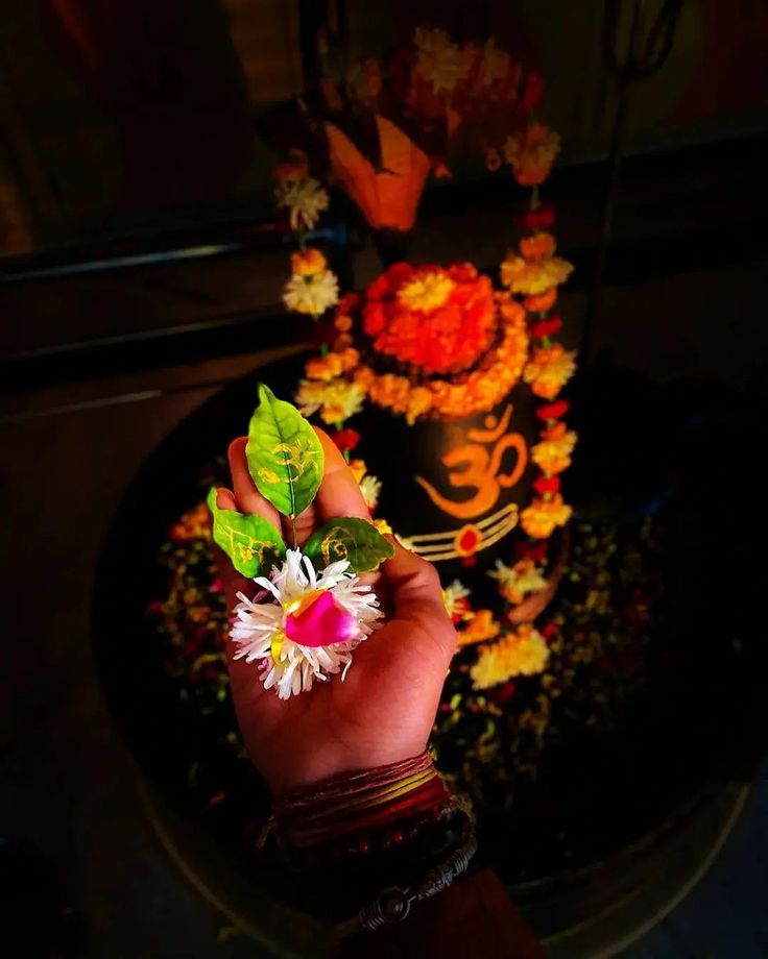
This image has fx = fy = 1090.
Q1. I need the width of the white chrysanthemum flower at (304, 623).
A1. The white chrysanthemum flower at (304, 623) measures 5.2 cm across.

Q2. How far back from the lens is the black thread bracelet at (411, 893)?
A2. The distance from the camera to the black thread bracelet at (411, 893) comes out to 40.2 cm.

